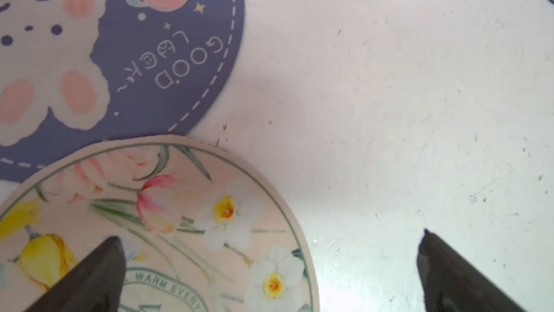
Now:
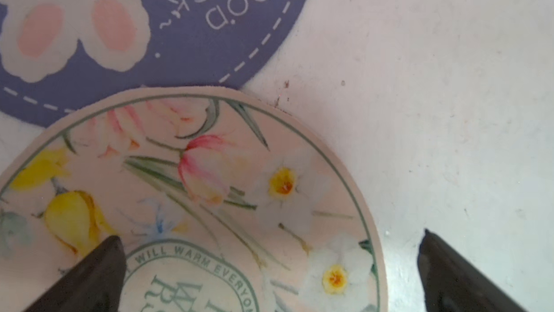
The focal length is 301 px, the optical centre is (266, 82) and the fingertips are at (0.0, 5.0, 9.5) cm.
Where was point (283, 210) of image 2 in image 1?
[227, 232]
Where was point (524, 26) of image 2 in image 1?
[407, 65]
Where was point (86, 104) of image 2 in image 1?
[56, 160]
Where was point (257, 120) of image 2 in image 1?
[201, 159]
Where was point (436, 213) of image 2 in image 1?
[353, 220]
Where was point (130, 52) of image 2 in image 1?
[93, 113]
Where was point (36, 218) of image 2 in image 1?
[12, 262]
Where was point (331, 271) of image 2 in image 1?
[270, 278]
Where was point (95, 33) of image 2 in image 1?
[63, 100]
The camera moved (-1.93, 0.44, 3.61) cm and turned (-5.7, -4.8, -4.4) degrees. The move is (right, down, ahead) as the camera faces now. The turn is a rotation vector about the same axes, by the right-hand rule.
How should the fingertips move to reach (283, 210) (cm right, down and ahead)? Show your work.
Same point in image 1: (227, 232)
Lens distortion: small
Corrected for the turn = (227, 232) rotated by (5.7, 4.8, 4.4) degrees = (244, 193)
Disparity in x = 244 - 283 = -39 px
Pixels from centre = 244 - 266 = -22 px
Depth = (focal length * move right - pixels from centre * move ahead) / disparity = (301 * (-1.93) - (-22) * 3.61) / (-39) = (-580.93 - (-79.42)) / (-39) = -501.51 / (-39) = 12.9 cm
Right of the camera: about 0.7 cm
Down from the camera: about 5.1 cm
Offset = (right, down, depth) - fingertips = (0.7, 5.1, 12.9) - (0.0, 5.0, 9.5) = (0.7, 0.1, 3.4) cm
Between the fingers? no
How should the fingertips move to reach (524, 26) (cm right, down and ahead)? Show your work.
Same point in image 1: (407, 65)
Lens distortion: small
Corrected for the turn = (407, 65) rotated by (5.7, 4.8, 4.4) degrees = (443, 46)
Disparity in x = 443 - 524 = -81 px
Pixels from centre = 443 - 266 = 177 px
Depth = (focal length * move right - pixels from centre * move ahead) / disparity = (301 * (-1.93) - 177 * 3.61) / (-81) = (-580.93 - 638.97) / (-81) = -1219.9 / (-81) = 15.1 cm
Right of the camera: about 13.0 cm
Down from the camera: about -2.6 cm
Offset = (right, down, depth) - fingertips = (13.0, -2.6, 15.1) - (0.0, 5.0, 9.5) = (13.0, -7.6, 5.6) cm
Between the fingers? no
